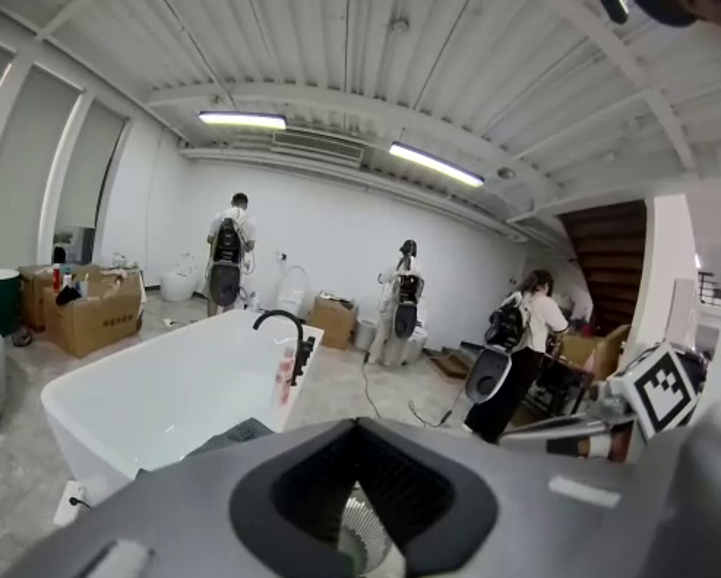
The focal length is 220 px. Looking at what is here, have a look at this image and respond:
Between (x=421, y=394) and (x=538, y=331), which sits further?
(x=421, y=394)

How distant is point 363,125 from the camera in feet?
8.064

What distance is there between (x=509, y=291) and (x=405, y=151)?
126.75 inches

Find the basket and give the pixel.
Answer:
(364, 527)

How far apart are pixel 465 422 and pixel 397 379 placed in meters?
0.898

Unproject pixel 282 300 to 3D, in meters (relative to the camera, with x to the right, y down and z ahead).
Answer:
(-1.115, 0.157, 3.058)

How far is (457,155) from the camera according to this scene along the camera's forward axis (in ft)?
8.191

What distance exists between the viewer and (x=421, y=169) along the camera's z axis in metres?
3.100

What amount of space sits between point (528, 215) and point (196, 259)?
5.227 metres

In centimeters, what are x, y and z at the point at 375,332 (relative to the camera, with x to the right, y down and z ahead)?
(20.6, 60.7, 300.7)

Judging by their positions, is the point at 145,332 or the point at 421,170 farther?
the point at 421,170

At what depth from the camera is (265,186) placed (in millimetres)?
3374

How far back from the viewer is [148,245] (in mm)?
2687

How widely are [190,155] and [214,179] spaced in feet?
1.922

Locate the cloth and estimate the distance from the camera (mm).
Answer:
[227, 435], 386 mm

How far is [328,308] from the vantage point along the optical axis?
9.249ft

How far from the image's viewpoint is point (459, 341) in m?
3.765

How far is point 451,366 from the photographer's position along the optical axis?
9.916 feet

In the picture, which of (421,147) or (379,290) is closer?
(421,147)
